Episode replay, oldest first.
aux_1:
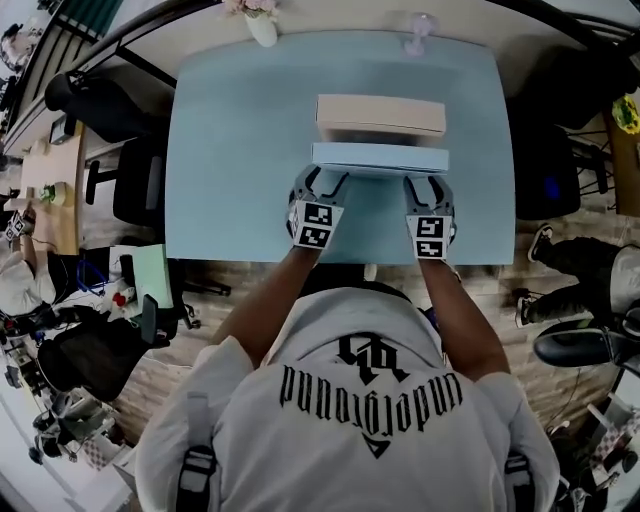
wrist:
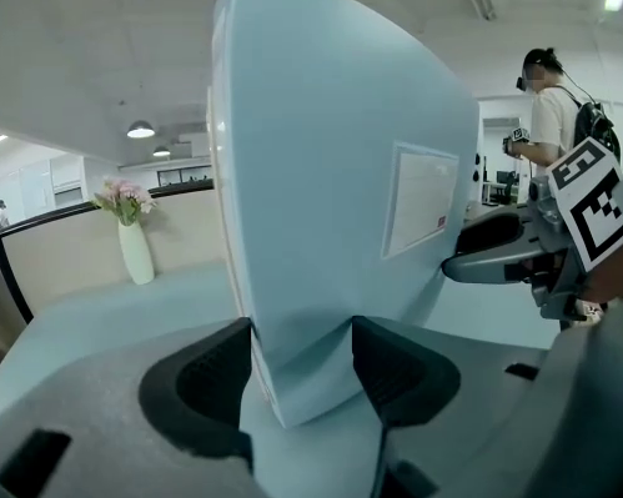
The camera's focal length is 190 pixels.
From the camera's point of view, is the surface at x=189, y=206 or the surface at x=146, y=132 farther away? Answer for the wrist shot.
The surface at x=146, y=132
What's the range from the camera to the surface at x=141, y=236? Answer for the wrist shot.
About 0.414 m
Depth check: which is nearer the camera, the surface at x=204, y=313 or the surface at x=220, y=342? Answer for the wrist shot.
The surface at x=220, y=342
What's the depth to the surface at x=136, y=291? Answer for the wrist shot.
About 0.397 m
